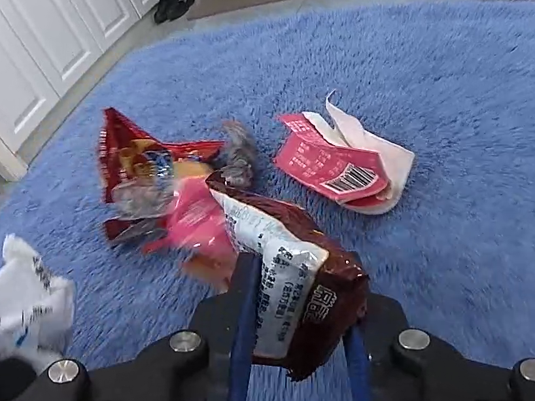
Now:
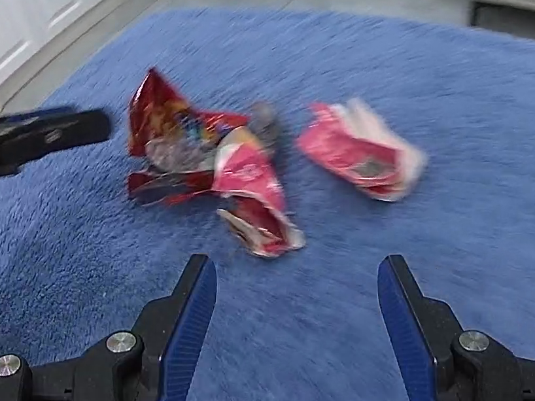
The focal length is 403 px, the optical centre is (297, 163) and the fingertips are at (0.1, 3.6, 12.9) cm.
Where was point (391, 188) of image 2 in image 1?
[376, 198]
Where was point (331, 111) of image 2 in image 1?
[304, 120]
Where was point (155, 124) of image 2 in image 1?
[125, 166]
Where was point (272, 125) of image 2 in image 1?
[243, 148]
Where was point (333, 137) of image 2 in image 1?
[308, 149]
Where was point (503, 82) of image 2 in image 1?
[504, 52]
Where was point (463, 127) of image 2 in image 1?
[463, 112]
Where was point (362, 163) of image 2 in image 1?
[341, 175]
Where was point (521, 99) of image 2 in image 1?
[527, 67]
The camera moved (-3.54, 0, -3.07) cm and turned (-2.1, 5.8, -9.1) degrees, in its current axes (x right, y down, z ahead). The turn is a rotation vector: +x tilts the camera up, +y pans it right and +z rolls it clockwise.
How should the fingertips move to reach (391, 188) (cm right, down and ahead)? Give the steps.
Same point in image 1: (376, 198)
Lens distortion: small
With the camera's turn undone = (376, 198) rotated by (2.1, -5.8, 9.1) degrees = (329, 191)
Shift in x = 329 - 391 = -62 px
Pixels from centre = 329 - 297 = 32 px
Depth = (focal length · move right - pixels from centre · move ahead) / shift = (403 · (-3.54) - 32 · (-3.07)) / (-62) = (-1426.62 - (-98.24)) / (-62) = -1328.38 / (-62) = 21.4 cm
Right of the camera = (x - centre x) · depth / focal length = (391 - 297) · 21.4 / 403 = 5.0 cm
Down from the camera = (y - centre y) · depth / focal length = (188 - 163) · 21.4 / 403 = 1.3 cm
From the fingertips = (right, down, depth) - fingertips = (5.0, 1.3, 21.4) - (0.1, 3.6, 12.9) = (4.9, -2.3, 8.5) cm
Between the fingers? no
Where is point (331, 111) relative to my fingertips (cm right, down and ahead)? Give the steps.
Same point in image 1: (304, 120)
Lens distortion: small
With the camera's turn undone = (304, 120) rotated by (2.1, -5.8, 9.1) degrees = (271, 103)
Shift in x = 271 - 331 = -60 px
Pixels from centre = 271 - 297 = -26 px
Depth = (focal length · move right - pixels from centre · move ahead) / shift = (403 · (-3.54) - (-26) · (-3.07)) / (-60) = (-1426.62 - 79.82) / (-60) = -1506.44 / (-60) = 25.1 cm
Right of the camera = (x - centre x) · depth / focal length = (331 - 297) · 25.1 / 403 = 2.1 cm
Down from the camera = (y - centre y) · depth / focal length = (111 - 163) · 25.1 / 403 = -3.2 cm
From the fingertips = (right, down, depth) - fingertips = (2.1, -3.2, 25.1) - (0.1, 3.6, 12.9) = (2.0, -6.8, 12.2) cm
Between the fingers? no
